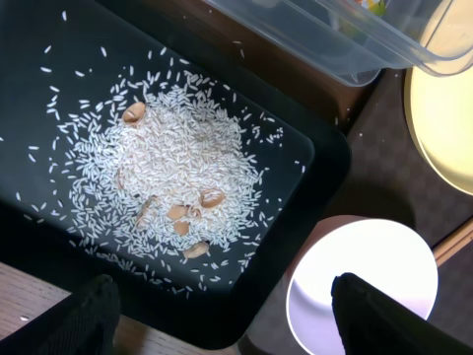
how much do i slide the jaws over and up or down so they're lined up on the yellow plate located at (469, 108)
Reply in plain English.
Answer:
Translate 0.207 m right and 0.007 m up.
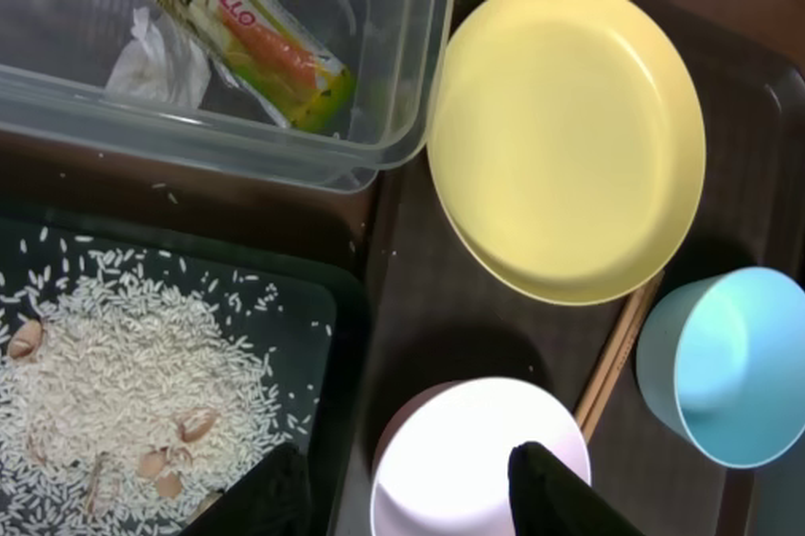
how much do i slide the jaws over and up or down so they're lined up on the yellow plate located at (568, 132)
Reply in plain English.
Answer:
Translate 0.100 m right and 0.019 m up.
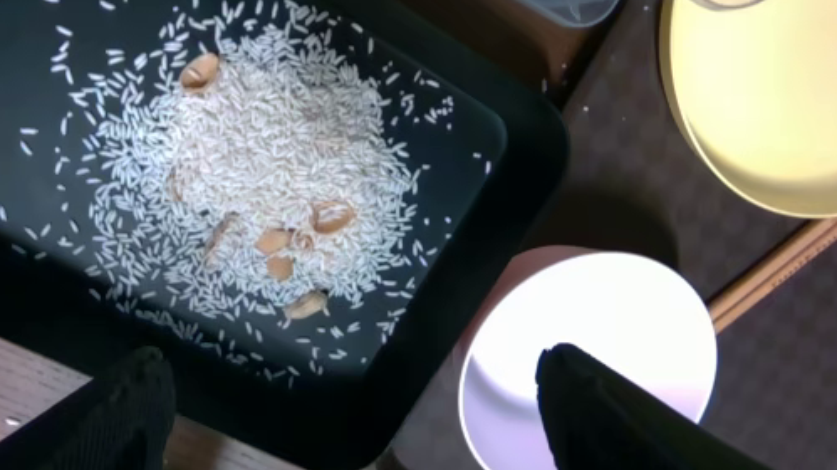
how much do i slide the jaws over and up or down so they're lined up on the yellow plate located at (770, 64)
Reply in plain English.
Answer:
Translate 0.207 m right and 0.007 m up.
